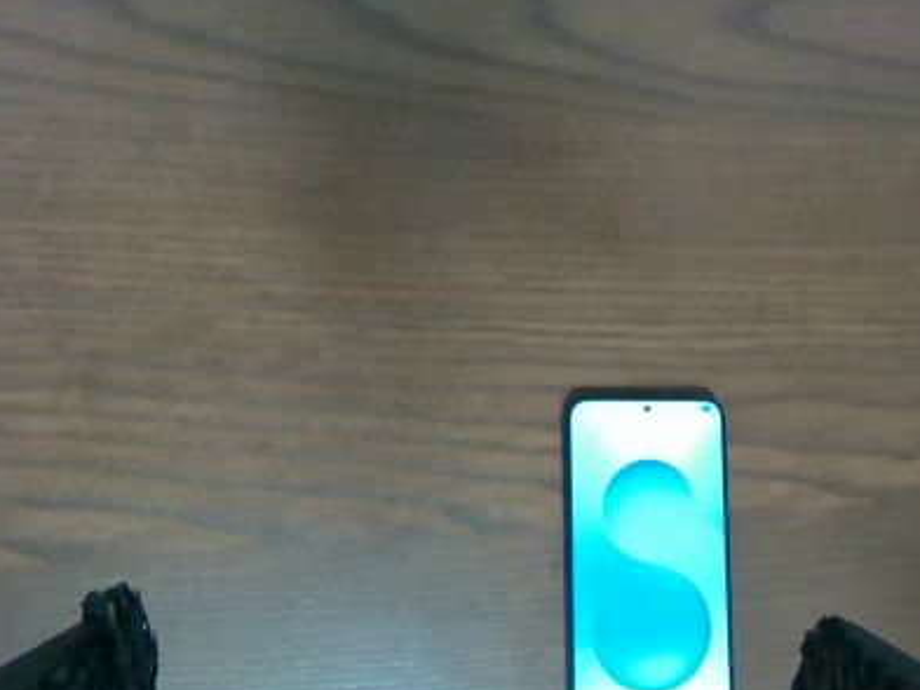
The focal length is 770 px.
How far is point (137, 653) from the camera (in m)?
0.098
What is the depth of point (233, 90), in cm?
33.4
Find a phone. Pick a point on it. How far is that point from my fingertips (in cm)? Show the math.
Where the fingertips would meet: at (466, 665), depth ≈ 9.5 cm
Phone: at (644, 433), depth ≈ 34.3 cm
Ahead = object depth - fingertip depth = 34.3 - 9.5 = 24.8 cm
Right of the fingertips ≈ 7.7 cm
Down from the fingertips ≈ -1.7 cm
Straight-line distance = sqrt(ahead^2 + right^2 + down^2) = sqrt(24.8^2 + 7.7^2 + (-1.7)^2) = 26.0 cm
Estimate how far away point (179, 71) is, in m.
0.330
